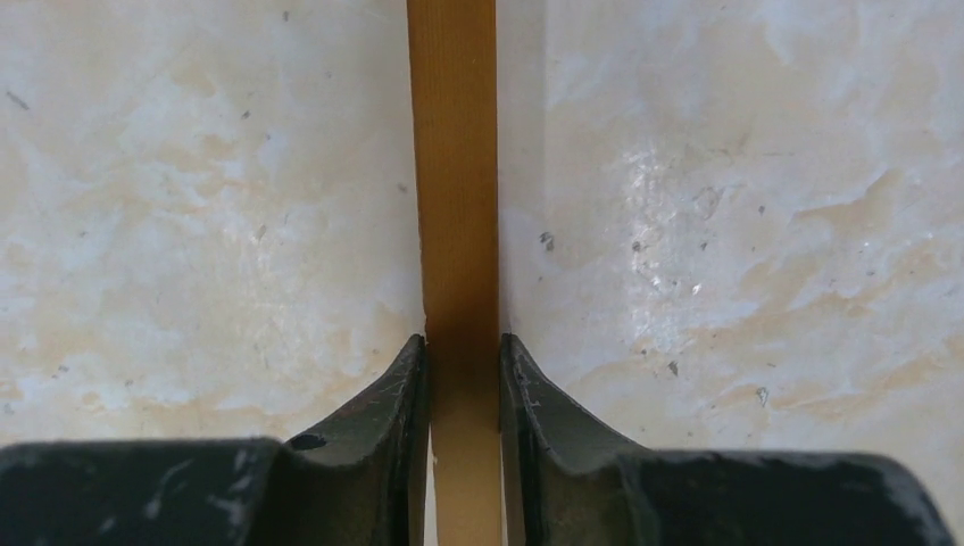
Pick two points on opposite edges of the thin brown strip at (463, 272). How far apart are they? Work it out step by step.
Physical size ≈ 2.1 cm
Edges: (422, 273), (497, 272)
Apparent size = √((497 − 422)² + (273 − 272)²) = 75 px
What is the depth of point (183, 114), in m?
0.14
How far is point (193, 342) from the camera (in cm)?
15.8
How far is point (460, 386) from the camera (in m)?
0.15
